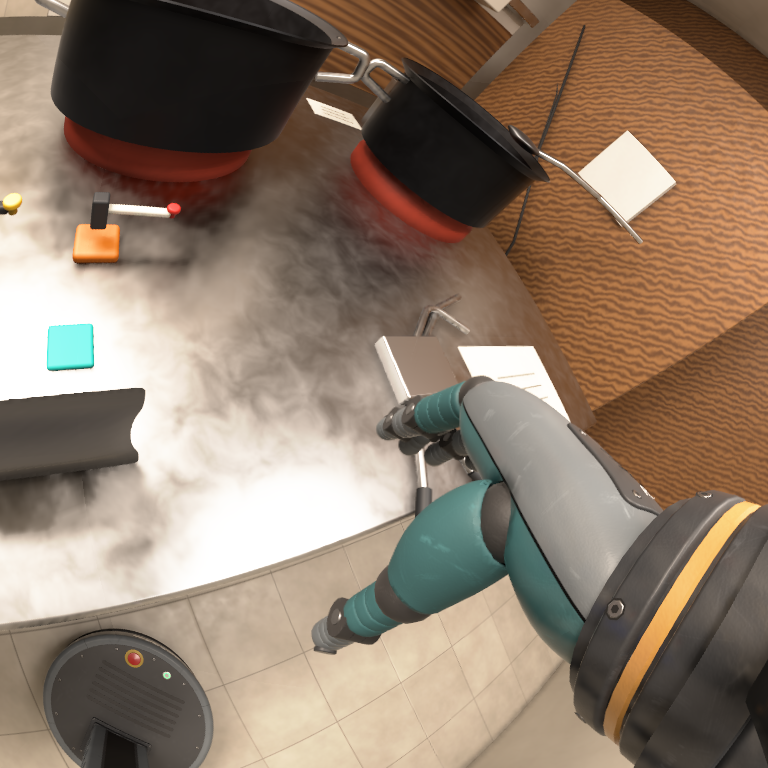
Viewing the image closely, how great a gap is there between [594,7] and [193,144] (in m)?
1.99

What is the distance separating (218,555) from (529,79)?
2142 mm

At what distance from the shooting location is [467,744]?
1.14 metres

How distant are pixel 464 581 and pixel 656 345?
1.50 metres

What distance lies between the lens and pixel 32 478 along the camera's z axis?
0.28m

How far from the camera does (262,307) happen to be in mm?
565

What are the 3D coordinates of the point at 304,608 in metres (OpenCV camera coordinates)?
(-0.270, 0.762, 1.158)

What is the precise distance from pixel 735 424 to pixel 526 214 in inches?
55.22

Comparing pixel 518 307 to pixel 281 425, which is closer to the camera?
pixel 281 425

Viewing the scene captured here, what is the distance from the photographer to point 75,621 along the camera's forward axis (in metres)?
0.72

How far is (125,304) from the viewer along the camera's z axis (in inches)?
16.89

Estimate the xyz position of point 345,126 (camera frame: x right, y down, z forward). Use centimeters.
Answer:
(-13.0, -86.9, 111.9)

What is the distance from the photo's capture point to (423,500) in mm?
539

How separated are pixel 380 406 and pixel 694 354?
1706 mm

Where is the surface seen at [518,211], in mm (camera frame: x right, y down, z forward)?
(609, -782, 1583)

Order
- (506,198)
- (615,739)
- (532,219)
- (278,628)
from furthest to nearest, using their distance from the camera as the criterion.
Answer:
(532,219) → (278,628) → (506,198) → (615,739)

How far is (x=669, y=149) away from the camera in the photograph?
40.35 inches

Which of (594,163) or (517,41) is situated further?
(517,41)

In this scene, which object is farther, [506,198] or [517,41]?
[517,41]

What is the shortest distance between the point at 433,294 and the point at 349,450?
0.47 meters

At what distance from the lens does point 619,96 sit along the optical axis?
3.648 feet

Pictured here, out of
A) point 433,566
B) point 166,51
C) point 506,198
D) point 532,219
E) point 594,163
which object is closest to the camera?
point 433,566

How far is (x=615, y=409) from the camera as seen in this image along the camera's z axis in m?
1.78
